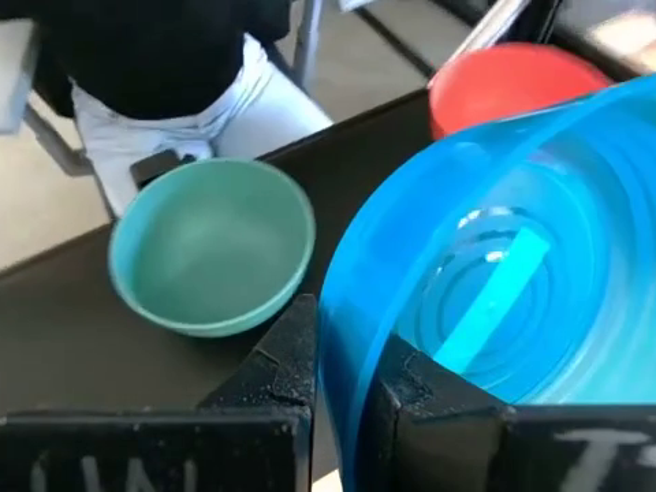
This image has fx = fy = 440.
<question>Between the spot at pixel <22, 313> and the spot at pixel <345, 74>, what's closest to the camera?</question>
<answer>I'd say the spot at pixel <22, 313>.</answer>
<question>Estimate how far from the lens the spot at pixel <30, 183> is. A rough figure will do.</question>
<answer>Its depth is about 1457 mm.</answer>
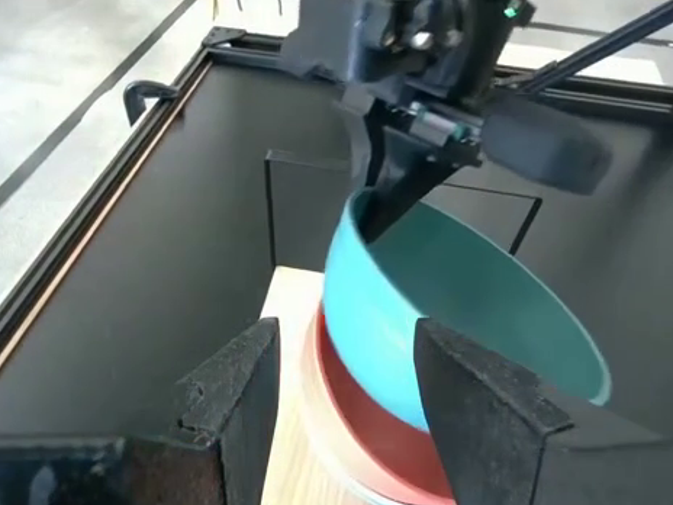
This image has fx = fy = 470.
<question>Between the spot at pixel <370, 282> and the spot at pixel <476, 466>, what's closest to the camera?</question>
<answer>I'd say the spot at pixel <476, 466>.</answer>
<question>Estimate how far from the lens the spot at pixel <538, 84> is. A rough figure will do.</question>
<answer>Its depth is about 682 mm.</answer>
